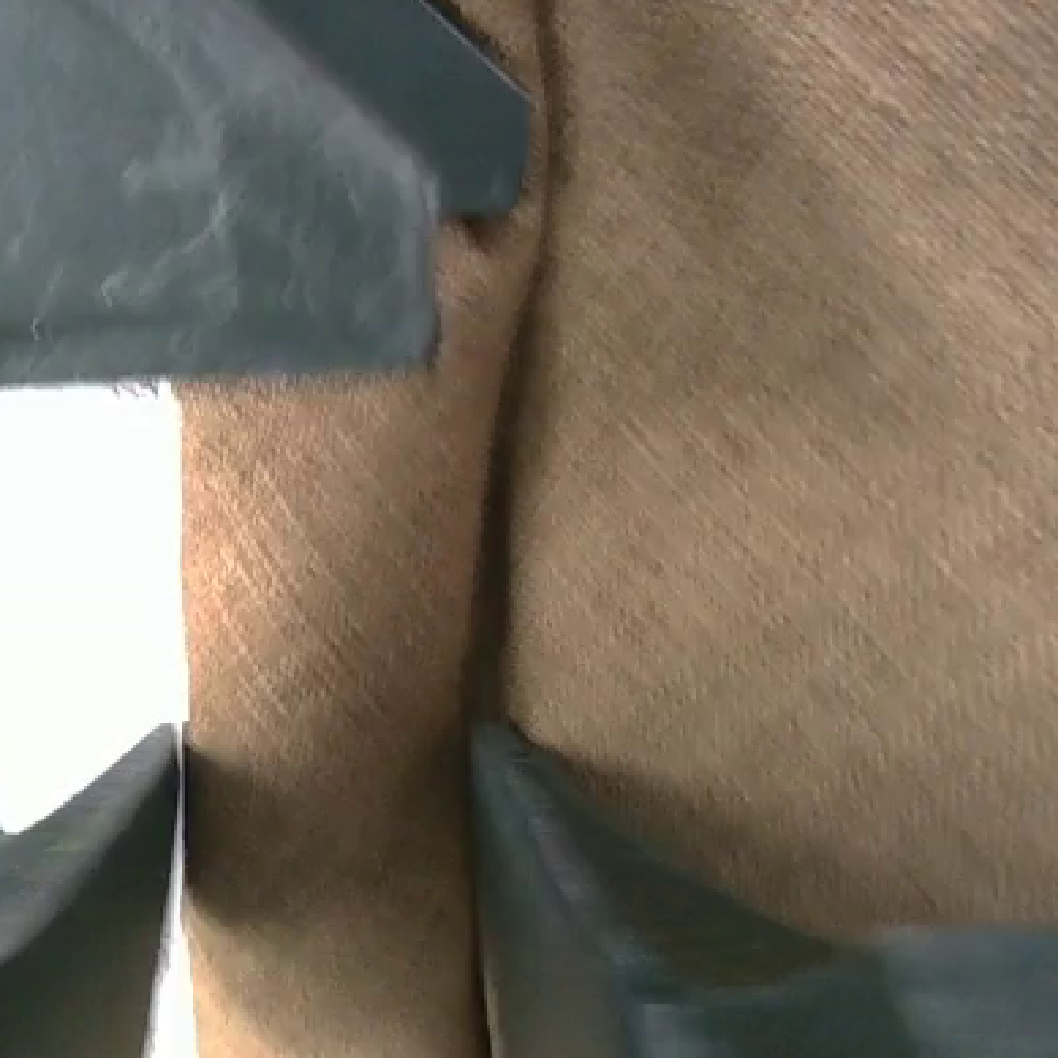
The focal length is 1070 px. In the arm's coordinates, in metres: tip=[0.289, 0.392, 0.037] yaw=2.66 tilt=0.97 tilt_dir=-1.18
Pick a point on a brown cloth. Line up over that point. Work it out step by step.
Brown cloth: at (806, 471)
Going straight down, the gripper lands at: (331, 748)
Offset right in the image ≈ 0.057 m
Offset up in the image ≈ 0.044 m
Image right, in the arm's axes = (cos(yaw), sin(yaw)) = (cos(2.66), sin(2.66)) = (-0.886, 0.463)
Image up, in the arm's axes = (-sin(yaw), cos(yaw)) = (-0.463, -0.886)
Move = offset right × image right + offset up × image up = 0.057 × (-0.886, 0.463) + 0.044 × (-0.463, -0.886) = (-0.071, -0.013) m
Target = tip + move = (0.289, 0.392) + (-0.071, -0.013) = (0.218, 0.379) m
Distance to move = √((-0.071)² + (-0.013)²) = 0.072 m
Lined up to begin with (within 0.02 m)? 0.072 ≥ 0.02, so no
